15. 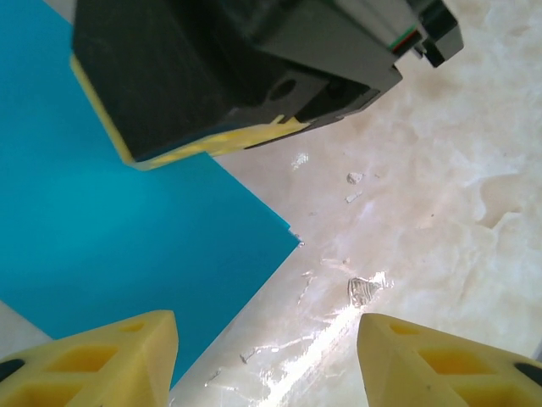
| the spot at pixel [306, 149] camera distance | 16.9 cm. |
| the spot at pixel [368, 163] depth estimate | 17.8 cm. |
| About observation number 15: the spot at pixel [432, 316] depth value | 17.4 cm. |
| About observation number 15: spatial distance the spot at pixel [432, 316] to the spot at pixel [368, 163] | 8.7 cm. |
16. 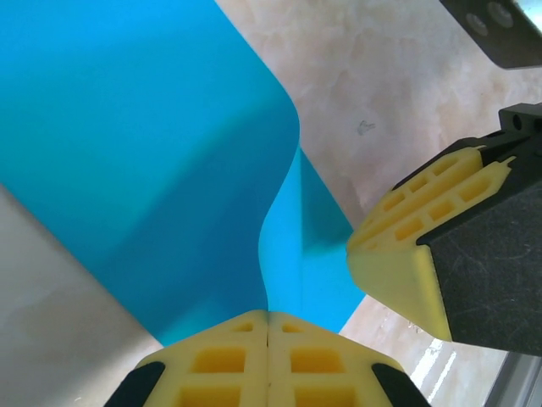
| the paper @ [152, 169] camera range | 11.4 cm. |
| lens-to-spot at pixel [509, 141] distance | 11.0 cm. |
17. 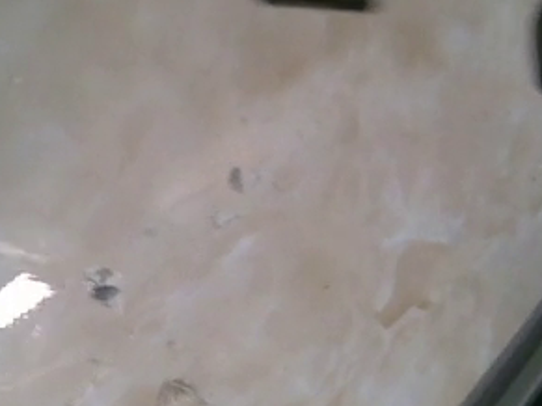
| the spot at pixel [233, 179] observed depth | 17.9 cm. |
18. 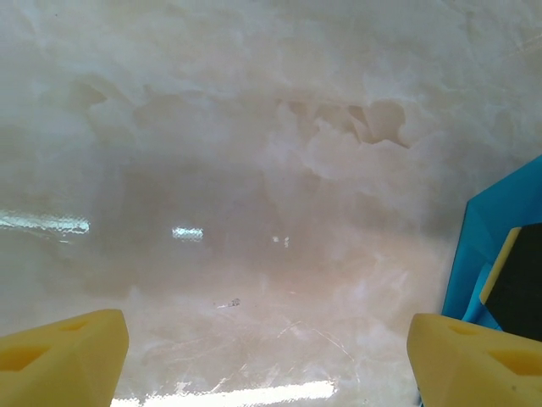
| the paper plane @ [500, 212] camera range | 21.5 cm. |
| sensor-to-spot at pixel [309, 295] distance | 17.1 cm. |
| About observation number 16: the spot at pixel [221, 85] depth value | 13.0 cm. |
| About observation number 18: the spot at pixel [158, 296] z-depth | 14.5 cm. |
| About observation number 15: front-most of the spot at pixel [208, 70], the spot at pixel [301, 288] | The spot at pixel [208, 70]. |
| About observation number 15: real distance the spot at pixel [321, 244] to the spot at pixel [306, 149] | 4.9 cm. |
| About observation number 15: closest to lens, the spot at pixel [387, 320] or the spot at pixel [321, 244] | The spot at pixel [387, 320]. |
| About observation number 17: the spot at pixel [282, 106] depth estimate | 18.9 cm. |
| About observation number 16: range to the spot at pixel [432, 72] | 21.2 cm. |
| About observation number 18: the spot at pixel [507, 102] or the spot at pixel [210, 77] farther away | The spot at pixel [507, 102]. |
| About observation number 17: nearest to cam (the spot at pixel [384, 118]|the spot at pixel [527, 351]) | The spot at pixel [384, 118]. |
